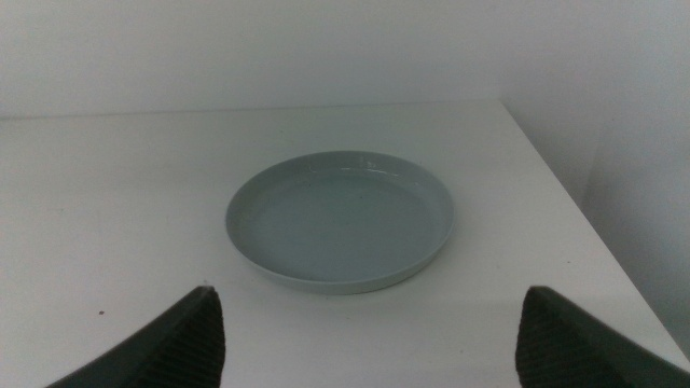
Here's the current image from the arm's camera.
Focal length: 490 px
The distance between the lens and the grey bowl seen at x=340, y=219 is 40.7 centimetres.
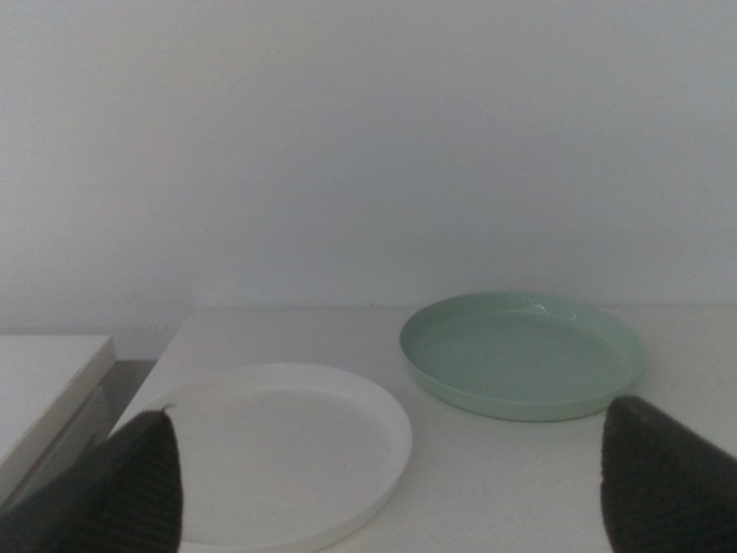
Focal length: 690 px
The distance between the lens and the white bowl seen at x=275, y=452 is 47.0 centimetres.
